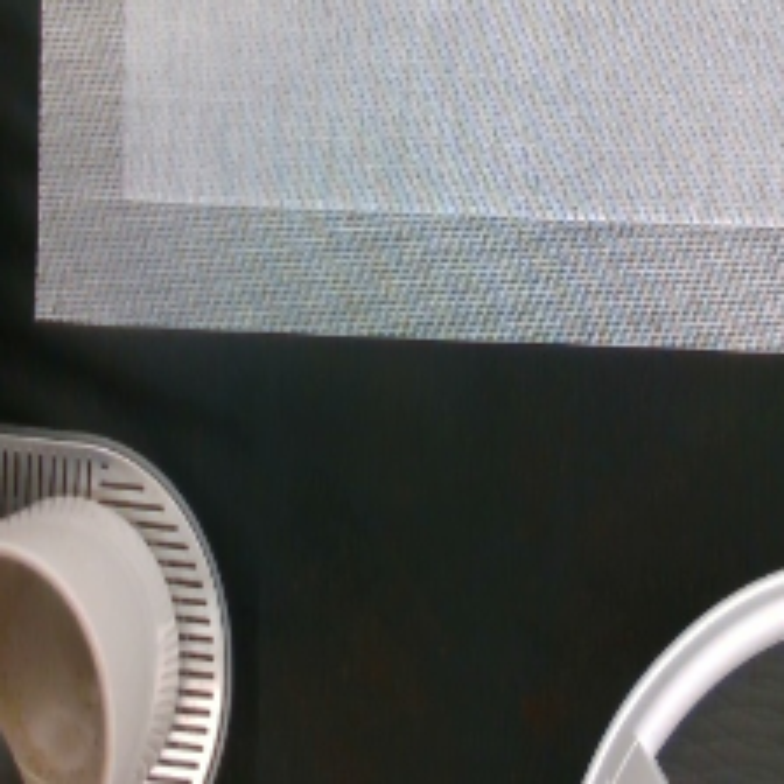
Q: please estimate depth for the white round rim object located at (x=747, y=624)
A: 16.4 inches
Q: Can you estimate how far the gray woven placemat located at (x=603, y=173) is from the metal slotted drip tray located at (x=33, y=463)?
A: 11.5 inches
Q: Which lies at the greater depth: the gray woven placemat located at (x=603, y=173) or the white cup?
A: the gray woven placemat
